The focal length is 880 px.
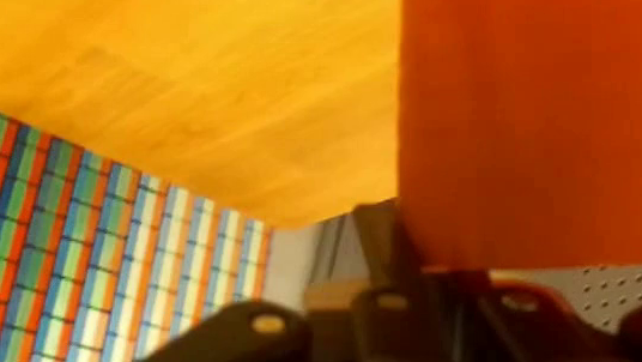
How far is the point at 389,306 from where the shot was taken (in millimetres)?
127

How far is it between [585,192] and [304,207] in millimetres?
684

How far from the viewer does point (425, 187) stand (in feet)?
0.488

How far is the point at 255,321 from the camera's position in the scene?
11.9 cm

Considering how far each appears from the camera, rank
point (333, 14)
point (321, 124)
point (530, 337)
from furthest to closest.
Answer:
point (321, 124) → point (333, 14) → point (530, 337)

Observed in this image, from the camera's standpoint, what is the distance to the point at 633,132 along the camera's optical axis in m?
0.129

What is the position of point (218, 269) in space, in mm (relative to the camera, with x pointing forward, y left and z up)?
(1160, 137, -117)

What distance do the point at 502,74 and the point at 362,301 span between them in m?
0.042

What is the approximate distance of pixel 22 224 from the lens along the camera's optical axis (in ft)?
3.233

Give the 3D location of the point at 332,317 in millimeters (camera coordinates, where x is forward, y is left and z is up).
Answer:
(130, -1, -20)

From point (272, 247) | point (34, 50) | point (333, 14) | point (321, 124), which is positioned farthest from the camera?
point (272, 247)

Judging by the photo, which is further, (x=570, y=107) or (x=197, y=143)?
(x=197, y=143)

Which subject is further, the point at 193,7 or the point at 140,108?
the point at 140,108

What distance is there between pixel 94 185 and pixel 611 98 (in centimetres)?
97.6

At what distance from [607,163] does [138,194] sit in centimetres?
100.2

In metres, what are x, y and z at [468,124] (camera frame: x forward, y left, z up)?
(0.142, -0.023, 0.009)

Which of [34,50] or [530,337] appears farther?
[34,50]

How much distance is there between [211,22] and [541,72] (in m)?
0.431

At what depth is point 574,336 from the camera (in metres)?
0.123

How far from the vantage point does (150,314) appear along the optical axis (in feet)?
3.553

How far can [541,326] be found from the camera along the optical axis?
0.124m

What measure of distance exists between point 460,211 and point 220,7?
16.29 inches

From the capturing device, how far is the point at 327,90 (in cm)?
60.9
